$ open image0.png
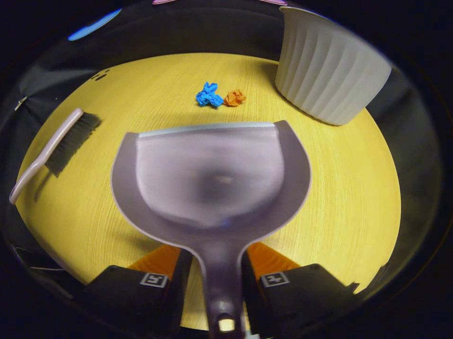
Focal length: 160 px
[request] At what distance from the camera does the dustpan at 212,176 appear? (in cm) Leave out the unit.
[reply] 16.2
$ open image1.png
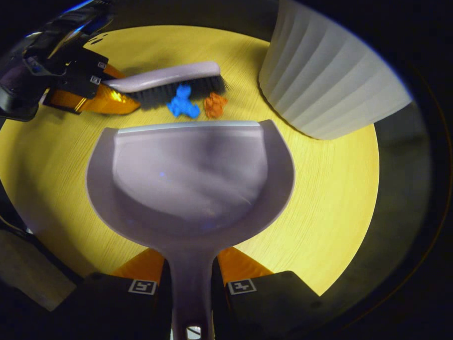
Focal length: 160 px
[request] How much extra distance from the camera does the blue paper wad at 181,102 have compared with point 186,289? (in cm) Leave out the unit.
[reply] 11.4
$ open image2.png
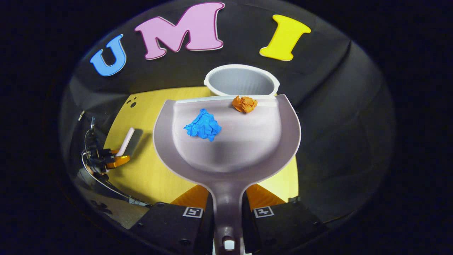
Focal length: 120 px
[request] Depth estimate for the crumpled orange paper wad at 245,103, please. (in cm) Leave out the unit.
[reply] 16.8
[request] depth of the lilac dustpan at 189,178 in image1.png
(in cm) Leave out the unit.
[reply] 16.7
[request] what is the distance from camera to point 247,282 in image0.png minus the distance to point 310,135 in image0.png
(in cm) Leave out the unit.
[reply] -13.4
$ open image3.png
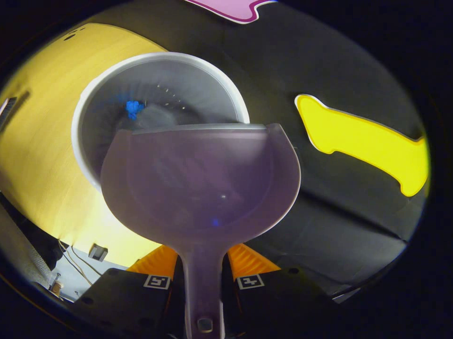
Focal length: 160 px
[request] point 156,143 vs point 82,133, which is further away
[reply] point 156,143
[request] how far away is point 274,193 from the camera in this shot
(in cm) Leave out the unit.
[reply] 15.7
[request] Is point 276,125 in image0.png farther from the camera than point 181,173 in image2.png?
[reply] Yep
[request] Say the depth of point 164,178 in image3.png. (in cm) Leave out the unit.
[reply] 16.1
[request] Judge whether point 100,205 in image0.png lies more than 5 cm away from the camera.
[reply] Yep
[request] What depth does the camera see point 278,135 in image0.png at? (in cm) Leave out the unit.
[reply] 17.6
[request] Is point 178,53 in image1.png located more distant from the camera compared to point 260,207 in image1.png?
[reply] Yep
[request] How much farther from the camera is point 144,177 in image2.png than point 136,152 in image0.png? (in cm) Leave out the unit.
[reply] 19.9
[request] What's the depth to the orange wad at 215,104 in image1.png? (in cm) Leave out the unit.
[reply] 20.3
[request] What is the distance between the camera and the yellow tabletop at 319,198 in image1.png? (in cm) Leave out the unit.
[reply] 20.8
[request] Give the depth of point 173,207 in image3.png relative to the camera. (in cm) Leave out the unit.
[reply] 15.1
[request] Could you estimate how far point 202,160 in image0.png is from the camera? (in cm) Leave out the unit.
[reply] 16.7
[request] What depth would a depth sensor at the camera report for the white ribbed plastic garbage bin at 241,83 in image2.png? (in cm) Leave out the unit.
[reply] 42.0
